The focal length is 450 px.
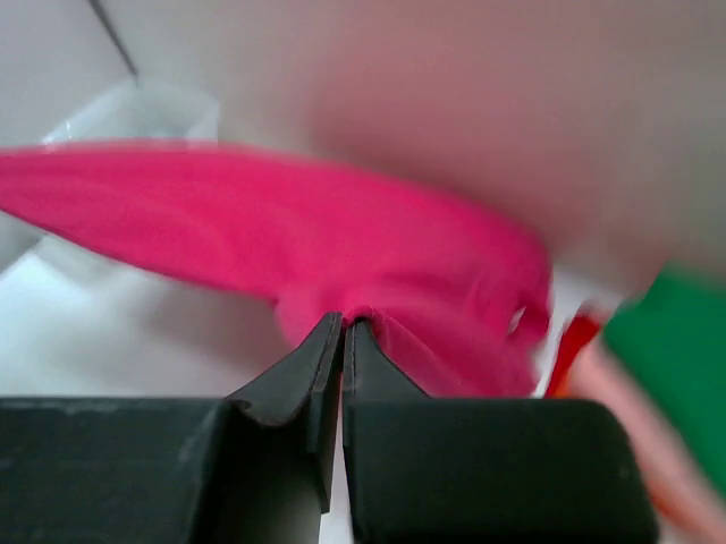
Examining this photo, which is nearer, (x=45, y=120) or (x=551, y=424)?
(x=551, y=424)

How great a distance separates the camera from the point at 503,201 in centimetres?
59.2

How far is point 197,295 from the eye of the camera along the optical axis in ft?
2.18

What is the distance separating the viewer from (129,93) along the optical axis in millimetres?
832

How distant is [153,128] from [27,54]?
0.23m

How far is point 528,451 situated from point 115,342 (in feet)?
2.35

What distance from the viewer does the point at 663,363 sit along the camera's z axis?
0.39 meters

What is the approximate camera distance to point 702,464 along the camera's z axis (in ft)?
1.14

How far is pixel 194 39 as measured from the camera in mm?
664

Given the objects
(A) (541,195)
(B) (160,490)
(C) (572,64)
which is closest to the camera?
(B) (160,490)

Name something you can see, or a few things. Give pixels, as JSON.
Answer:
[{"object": "shirt", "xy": [272, 221]}]

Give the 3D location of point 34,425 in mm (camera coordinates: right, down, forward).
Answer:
(-25, 11, 34)

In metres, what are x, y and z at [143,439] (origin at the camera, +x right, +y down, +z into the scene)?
(-0.016, 0.012, 0.033)

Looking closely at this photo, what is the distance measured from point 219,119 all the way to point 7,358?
0.51m

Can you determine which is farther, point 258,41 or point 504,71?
point 258,41

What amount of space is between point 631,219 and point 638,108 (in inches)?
5.64

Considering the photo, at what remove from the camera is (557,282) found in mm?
601

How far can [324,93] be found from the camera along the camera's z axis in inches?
23.99
